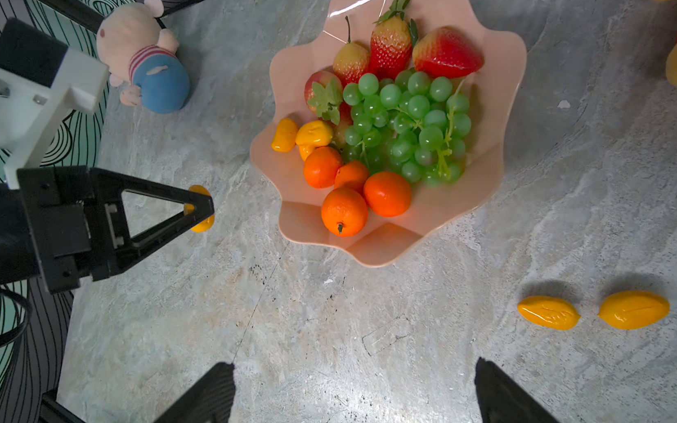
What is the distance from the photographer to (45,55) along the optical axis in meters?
0.179

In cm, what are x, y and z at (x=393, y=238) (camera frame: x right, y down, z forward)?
(4.8, 2.2, 23.3)

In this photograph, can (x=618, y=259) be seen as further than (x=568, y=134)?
No

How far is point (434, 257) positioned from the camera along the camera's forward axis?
26.1 cm

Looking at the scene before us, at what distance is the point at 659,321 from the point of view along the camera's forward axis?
0.599ft

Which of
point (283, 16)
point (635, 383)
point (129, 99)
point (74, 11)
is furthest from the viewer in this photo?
point (74, 11)

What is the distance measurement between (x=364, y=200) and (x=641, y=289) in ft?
0.705

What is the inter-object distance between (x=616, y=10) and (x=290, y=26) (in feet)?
1.162

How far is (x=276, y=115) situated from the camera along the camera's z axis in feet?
1.037

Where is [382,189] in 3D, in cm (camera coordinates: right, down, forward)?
(3.8, -1.7, 23.1)

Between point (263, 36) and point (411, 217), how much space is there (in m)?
0.352

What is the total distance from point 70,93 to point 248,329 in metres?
0.276

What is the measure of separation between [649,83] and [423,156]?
0.180 metres

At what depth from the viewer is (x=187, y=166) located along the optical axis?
0.462 meters

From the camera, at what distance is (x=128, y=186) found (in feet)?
0.624

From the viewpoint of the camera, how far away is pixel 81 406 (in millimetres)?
506

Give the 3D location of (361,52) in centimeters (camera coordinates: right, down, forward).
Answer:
(2.4, -14.8, 27.9)

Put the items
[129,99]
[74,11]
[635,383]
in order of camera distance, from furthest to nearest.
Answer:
[74,11] → [129,99] → [635,383]

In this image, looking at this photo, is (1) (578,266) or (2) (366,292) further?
(2) (366,292)

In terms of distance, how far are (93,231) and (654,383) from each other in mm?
382

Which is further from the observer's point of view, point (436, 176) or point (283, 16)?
point (283, 16)

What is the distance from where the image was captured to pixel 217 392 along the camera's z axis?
0.079m

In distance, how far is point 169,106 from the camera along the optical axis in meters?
0.462
